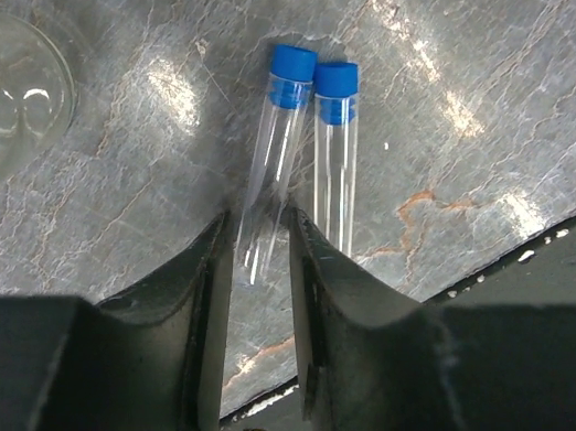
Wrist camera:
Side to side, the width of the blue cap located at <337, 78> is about 1.2cm.
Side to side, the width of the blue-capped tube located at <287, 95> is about 1.3cm.
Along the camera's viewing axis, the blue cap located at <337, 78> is 12.3cm out.
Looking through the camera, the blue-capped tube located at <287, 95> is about 12.8cm away.
